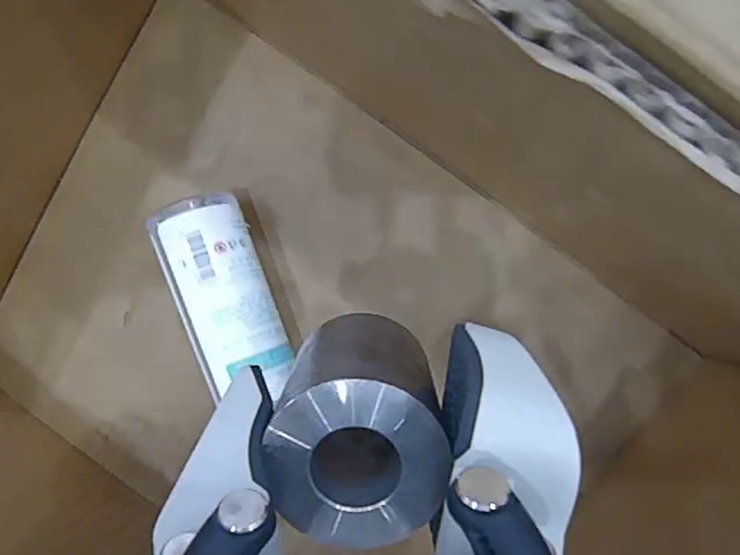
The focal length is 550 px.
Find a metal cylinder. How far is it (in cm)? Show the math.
Location: (355, 447)
Opposite edges: (264, 455), (437, 411)
Size in the image = √((437 - 264)² + (455 - 411)²) = 179 px
True size ≈ 3.4 cm
Depth = focal length × true size / size in the image = 550 × 3.4 / 179 = 10.4 cm
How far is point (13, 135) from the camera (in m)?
0.219
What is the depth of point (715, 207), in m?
0.104
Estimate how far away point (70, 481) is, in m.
0.256
